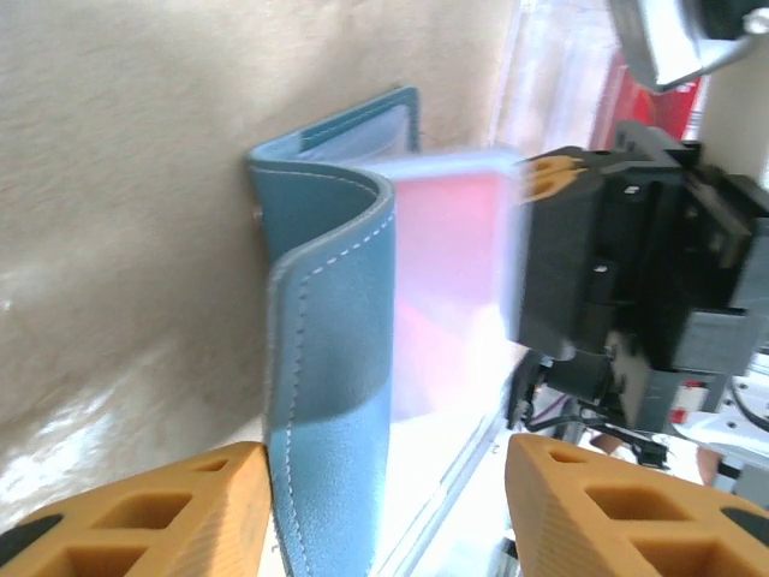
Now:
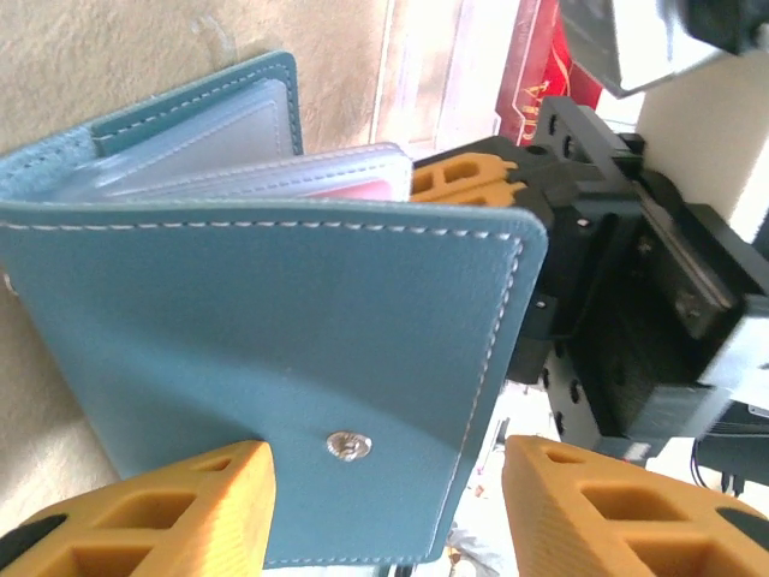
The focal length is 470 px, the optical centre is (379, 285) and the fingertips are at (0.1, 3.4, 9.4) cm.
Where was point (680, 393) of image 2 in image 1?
[717, 318]
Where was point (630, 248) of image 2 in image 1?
[678, 216]
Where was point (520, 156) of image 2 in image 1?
[588, 155]
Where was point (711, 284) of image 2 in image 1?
[738, 222]
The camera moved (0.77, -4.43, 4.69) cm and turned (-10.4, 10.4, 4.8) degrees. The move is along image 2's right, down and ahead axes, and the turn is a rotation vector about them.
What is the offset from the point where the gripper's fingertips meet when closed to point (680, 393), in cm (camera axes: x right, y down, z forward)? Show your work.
In image 1: (717, 318)
Lens distortion: small
Without the rotation = (717, 318) rotated by (10.4, -10.4, -4.8) degrees = (602, 211)
Parallax in y = 211 − 393 = -182 px
Pixels from centre = 211 − 285 = -74 px
Depth = (focal length × move down − pixels from centre × move ahead) ÷ parallax = (470 × (-4.43) − (-74) × 4.69) ÷ (-182) = (-2082.1 − (-347.06)) ÷ (-182) = -1735.04 ÷ (-182) = 9.5 cm
Right of the camera = (x − centre x) × depth ÷ focal length = (680 − 379) × 9.5 ÷ 470 = 6.1 cm
Down from the camera = (y − centre y) × depth ÷ focal length = (393 − 285) × 9.5 ÷ 470 = 2.2 cm
From the fingertips = (right, down, depth) − fingertips = (6.1, 2.2, 9.5) − (0.1, 3.4, 9.4) = (6.0, -1.2, 0.1) cm
Between the fingers? no
